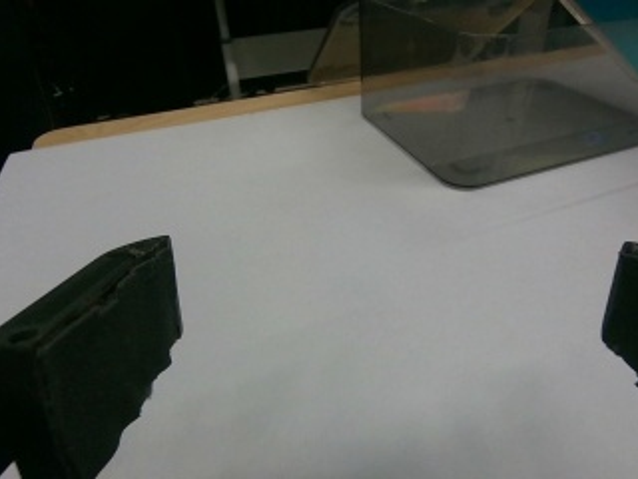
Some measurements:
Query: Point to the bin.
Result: [527, 98]
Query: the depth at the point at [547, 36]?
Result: About 0.236m.
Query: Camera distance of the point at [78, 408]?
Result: Estimated at 0.064m.
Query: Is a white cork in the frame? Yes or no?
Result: no
